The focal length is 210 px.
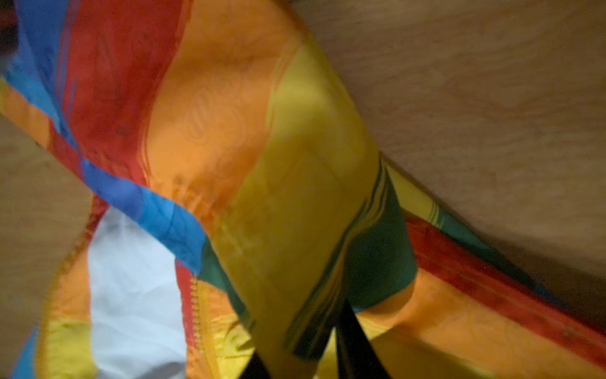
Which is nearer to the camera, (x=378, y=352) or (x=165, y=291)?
(x=378, y=352)

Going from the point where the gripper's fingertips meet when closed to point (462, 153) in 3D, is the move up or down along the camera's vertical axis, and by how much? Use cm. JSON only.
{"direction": "up", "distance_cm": 6.8}

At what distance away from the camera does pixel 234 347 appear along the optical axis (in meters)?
0.064

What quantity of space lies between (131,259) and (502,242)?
22.0cm

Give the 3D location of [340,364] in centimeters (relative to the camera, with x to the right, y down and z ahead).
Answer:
(1.1, 6.0, 7.6)

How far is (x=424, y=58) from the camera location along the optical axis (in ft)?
0.416

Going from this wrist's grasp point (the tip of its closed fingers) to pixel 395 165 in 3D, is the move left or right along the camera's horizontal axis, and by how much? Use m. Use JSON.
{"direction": "right", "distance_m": 0.054}

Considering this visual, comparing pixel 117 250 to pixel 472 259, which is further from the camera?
pixel 117 250

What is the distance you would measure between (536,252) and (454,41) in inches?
4.71

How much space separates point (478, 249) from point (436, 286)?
0.107 feet

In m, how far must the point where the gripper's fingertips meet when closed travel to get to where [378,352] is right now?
0.047

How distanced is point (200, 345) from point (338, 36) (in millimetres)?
195

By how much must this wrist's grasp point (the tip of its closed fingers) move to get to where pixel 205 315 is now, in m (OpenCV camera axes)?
(-0.056, 0.016, 0.022)

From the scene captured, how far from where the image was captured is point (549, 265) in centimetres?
11.3

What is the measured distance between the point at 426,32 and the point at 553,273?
0.144 m

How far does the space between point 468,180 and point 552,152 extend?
0.043m

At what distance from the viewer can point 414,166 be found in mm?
127

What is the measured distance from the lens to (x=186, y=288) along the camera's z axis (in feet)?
0.392

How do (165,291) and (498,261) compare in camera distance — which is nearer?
(498,261)

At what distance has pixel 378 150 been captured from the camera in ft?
0.404

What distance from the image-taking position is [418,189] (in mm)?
122

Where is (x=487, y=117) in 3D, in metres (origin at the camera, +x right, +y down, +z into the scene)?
(0.102, -0.037, 0.120)

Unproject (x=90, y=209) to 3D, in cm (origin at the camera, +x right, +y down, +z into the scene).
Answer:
(-17.8, 1.7, 17.1)

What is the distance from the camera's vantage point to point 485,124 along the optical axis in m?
0.120

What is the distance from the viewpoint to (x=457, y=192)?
12.2cm
